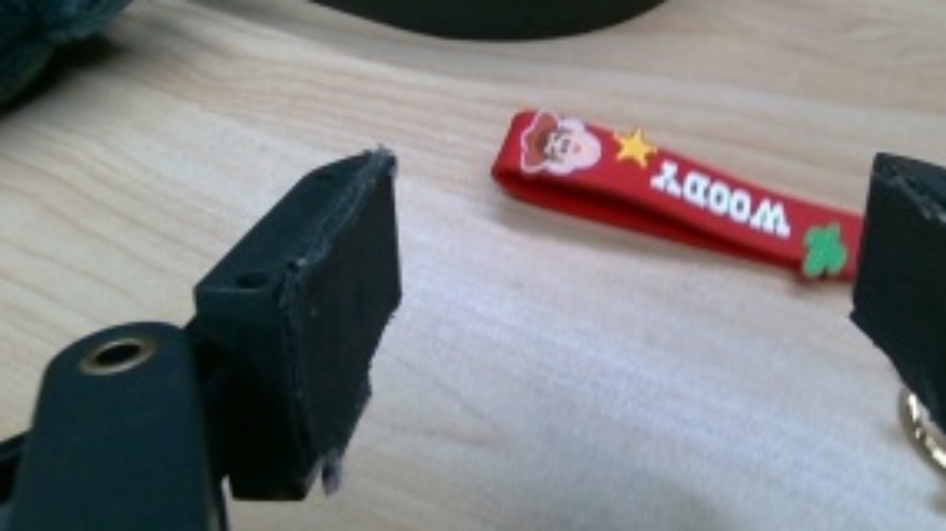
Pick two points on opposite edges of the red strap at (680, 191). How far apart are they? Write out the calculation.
Physical span ≈ 1.8 cm
Opposite edges: (669, 236), (689, 159)
Span in the image = √((689 − 669)² + (236 − 159)²) = 80 px
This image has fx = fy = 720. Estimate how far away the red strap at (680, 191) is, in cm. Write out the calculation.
Depth = focal length × physical span / span in the image = 720 × 1.8 / 80 = 16.2 cm
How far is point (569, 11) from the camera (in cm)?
20.0
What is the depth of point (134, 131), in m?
0.173
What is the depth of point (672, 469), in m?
0.131
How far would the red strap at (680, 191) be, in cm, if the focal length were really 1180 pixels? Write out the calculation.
Depth = focal length × physical span / span in the image = 1180 × 1.8 / 80 = 26.6 cm
